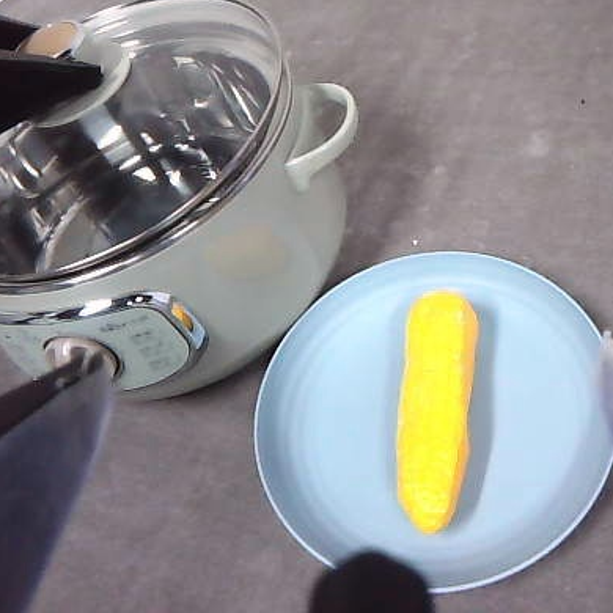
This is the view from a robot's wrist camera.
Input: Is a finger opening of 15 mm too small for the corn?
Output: yes
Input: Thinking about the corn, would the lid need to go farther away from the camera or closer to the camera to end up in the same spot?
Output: closer
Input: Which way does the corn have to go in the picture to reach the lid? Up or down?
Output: up
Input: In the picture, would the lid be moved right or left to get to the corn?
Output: right
